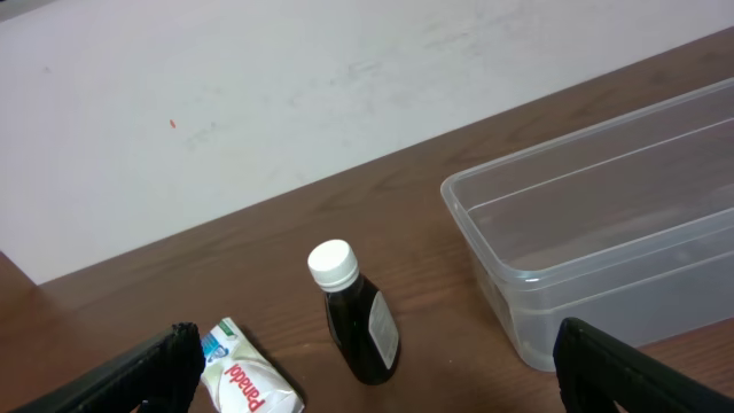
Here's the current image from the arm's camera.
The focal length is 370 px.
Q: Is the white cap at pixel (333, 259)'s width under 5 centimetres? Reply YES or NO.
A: YES
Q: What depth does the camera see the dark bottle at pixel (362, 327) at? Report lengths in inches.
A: 9.9
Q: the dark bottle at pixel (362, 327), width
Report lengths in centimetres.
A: 4.4
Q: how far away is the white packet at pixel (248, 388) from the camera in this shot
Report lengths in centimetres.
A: 27.4
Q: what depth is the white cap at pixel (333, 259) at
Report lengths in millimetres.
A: 237
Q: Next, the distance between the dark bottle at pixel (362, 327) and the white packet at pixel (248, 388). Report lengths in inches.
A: 4.0
